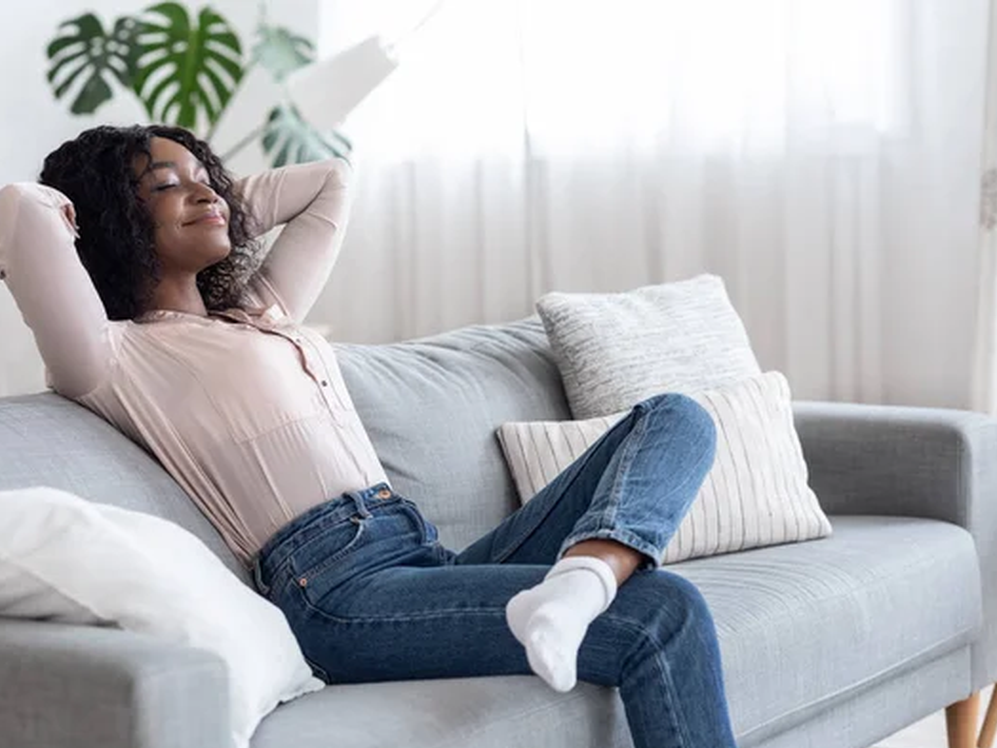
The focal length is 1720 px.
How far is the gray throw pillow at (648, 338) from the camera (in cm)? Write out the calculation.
Edge pixels: (555, 363), (742, 321)
True size: about 33.0 cm
Size in the image = sqrt((742 - 555)^2 + (363 - 321)^2) = 192 px
Depth = focal length * true size / size in the image = 1720 * 33.0 / 192 = 295.6 cm
